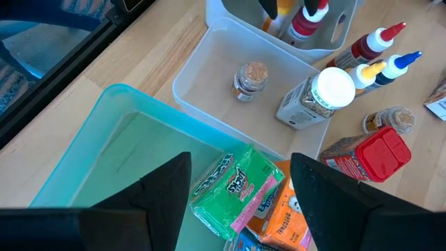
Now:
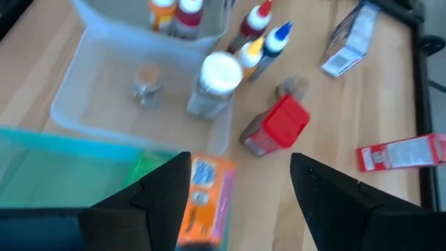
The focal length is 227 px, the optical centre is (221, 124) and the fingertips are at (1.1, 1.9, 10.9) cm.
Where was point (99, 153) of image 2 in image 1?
[193, 132]
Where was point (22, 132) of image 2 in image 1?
[141, 94]
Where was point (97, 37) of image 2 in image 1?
[220, 29]
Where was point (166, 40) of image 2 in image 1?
[279, 43]
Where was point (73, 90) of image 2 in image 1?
[189, 71]
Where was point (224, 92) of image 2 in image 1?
[331, 108]
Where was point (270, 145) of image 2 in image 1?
[358, 173]
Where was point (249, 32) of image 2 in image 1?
[361, 53]
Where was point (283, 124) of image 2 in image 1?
[380, 157]
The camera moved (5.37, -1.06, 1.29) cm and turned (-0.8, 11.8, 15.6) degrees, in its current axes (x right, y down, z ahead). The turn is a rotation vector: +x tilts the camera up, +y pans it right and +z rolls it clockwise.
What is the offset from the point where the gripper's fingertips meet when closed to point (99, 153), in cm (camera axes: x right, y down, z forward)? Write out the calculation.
Match in image 1: (193, 132)
Lens distortion: small
Without the rotation = (193, 132) rotated by (0.8, -11.8, -15.6) degrees = (147, 143)
Disparity in x = 147 - 99 = 48 px
Pixels from centre = 147 - 221 = -74 px
Depth = (focal length * move right - pixels from centre * move ahead) / disparity = (227 * 5.37 - (-74) * 1.29) / 48 = (1218.99 - (-95.46)) / 48 = 1314.45 / 48 = 27.4 cm
Right of the camera = (x - centre x) * depth / focal length = (99 - 221) * 27.4 / 227 = -14.7 cm
Down from the camera = (y - centre y) * depth / focal length = (153 - 124) * 27.4 / 227 = 3.5 cm
From the fingertips = (right, down, depth) - fingertips = (-14.7, 3.5, 27.4) - (1.1, 1.9, 10.9) = (-15.8, 1.6, 16.5) cm
Would closing now pinch that exact spot? no
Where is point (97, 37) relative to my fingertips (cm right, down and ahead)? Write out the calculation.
Match in image 1: (220, 29)
Lens distortion: small
Without the rotation = (220, 29) rotated by (0.8, -11.8, -15.6) degrees = (146, 32)
Disparity in x = 146 - 97 = 49 px
Pixels from centre = 146 - 221 = -75 px
Depth = (focal length * move right - pixels from centre * move ahead) / disparity = (227 * 5.37 - (-75) * 1.29) / 49 = (1218.99 - (-96.75)) / 49 = 1315.74 / 49 = 26.9 cm
Right of the camera = (x - centre x) * depth / focal length = (97 - 221) * 26.9 / 227 = -14.7 cm
Down from the camera = (y - centre y) * depth / focal length = (37 - 124) * 26.9 / 227 = -10.3 cm
From the fingertips = (right, down, depth) - fingertips = (-14.7, -10.3, 26.9) - (1.1, 1.9, 10.9) = (-15.8, -12.2, 16.0) cm
Would closing now pinch that exact spot? no
